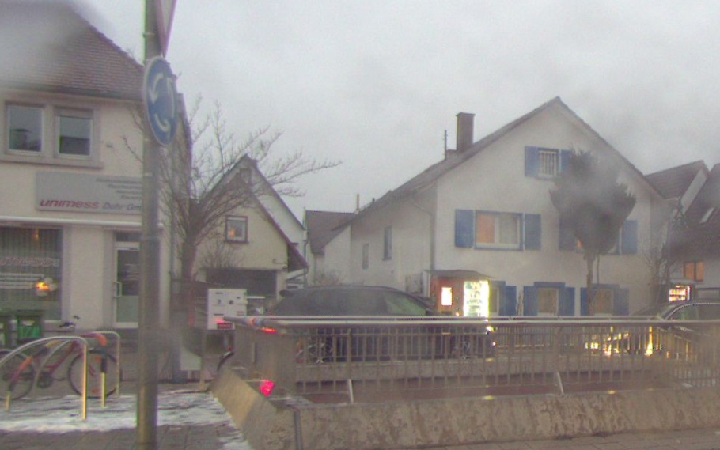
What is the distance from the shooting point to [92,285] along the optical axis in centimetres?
2155

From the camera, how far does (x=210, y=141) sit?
46.6 feet

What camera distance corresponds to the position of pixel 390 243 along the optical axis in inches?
1167

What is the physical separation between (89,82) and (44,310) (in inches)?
221

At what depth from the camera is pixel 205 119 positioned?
1463cm

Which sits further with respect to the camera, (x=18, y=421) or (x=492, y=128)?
(x=492, y=128)

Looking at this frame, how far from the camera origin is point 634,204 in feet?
86.0

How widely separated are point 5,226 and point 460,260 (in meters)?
12.2

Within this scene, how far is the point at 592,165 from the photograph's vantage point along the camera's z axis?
23427 mm

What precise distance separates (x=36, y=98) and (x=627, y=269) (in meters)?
18.0

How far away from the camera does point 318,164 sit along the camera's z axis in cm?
1350

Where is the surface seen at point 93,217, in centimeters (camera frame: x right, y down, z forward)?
(-646, -12, 2149)

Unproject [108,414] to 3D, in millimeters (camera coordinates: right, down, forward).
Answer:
(-2524, 1893, 8657)

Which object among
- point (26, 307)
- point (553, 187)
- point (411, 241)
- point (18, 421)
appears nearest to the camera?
point (18, 421)

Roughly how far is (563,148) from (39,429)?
2071 cm

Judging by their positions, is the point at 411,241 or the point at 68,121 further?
the point at 411,241

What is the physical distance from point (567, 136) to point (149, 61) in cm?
2178

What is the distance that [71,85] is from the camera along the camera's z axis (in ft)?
70.6

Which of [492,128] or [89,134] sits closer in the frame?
[89,134]

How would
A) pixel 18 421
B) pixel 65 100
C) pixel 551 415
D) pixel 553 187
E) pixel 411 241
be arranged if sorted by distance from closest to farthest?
pixel 551 415, pixel 18 421, pixel 65 100, pixel 553 187, pixel 411 241

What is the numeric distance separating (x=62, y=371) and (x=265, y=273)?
26839 mm

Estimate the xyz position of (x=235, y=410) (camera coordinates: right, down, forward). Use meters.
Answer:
(-1.23, 1.82, 8.28)

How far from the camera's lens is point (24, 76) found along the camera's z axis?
2142 centimetres
